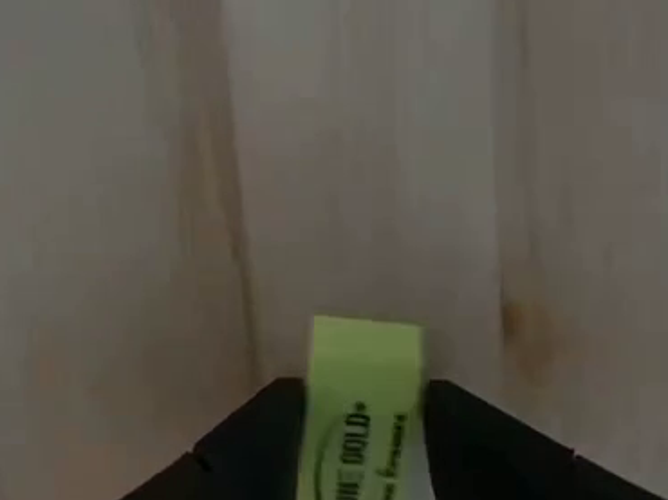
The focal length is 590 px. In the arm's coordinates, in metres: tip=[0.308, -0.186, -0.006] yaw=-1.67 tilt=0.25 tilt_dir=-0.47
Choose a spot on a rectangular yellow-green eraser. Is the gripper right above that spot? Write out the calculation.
Rectangular yellow-green eraser: pixel (363, 376)
Where the gripper would land: (371, 413)
Error right in the image ≈ -0.002 m
Error up in the image ≈ 0.009 m
Image right, in the arm's axes = (cos(yaw), sin(yaw)) = (cos(-1.67), sin(-1.67)) = (-0.099, -0.995)
Image up, in the arm's axes = (-sin(yaw), cos(yaw)) = (0.995, -0.099)
Move = error right × image right + error up × image up = -0.002 × (-0.099, -0.995) + 0.009 × (0.995, -0.099) = (0.009, 0.001) m
Goal = tip + move = (0.308, -0.186) + (0.009, 0.001) = (0.317, -0.185) m
Distance to move = √(0.009² + 0.001²) = 0.009 m
Lined up (within 0.02 m)? 0.009 < 0.02, so yes
